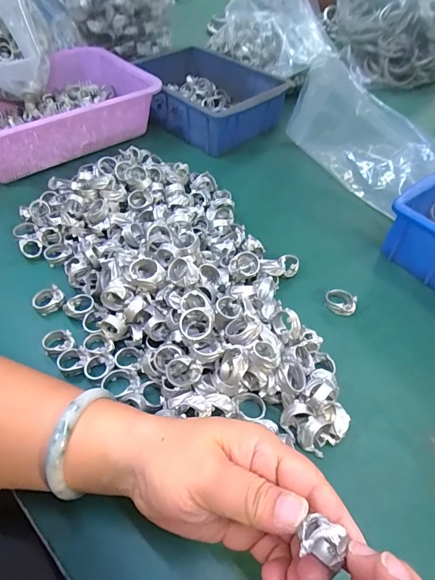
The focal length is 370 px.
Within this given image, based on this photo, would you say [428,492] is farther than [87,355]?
No

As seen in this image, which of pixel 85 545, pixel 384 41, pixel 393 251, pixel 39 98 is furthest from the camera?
pixel 384 41

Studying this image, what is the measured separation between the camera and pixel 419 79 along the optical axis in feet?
2.431

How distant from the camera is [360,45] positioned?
2.508ft

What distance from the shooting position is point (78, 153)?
0.543 m

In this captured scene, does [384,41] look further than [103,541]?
Yes

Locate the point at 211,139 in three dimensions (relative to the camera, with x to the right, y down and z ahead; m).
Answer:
(-0.008, -0.227, 0.556)

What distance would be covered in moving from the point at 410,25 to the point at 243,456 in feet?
2.825

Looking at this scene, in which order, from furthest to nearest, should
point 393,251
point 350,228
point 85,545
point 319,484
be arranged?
point 350,228 > point 393,251 > point 85,545 > point 319,484

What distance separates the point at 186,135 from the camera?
1.893 ft

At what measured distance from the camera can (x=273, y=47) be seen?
2.212 feet

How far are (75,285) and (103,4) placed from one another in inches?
21.19

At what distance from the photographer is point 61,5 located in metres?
0.723

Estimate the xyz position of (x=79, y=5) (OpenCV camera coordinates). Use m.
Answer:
(-0.235, -0.483, 0.628)

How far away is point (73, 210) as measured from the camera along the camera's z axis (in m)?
0.426

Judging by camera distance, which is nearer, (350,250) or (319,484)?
(319,484)

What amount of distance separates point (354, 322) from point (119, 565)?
0.938 feet

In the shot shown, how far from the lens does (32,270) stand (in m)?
0.410

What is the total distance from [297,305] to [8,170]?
0.412 metres

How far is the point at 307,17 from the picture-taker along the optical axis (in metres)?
0.651

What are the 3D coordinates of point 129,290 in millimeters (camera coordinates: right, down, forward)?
(-81, 1, 341)

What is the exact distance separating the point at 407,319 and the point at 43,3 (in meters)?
0.853

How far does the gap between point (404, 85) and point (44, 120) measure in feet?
2.254
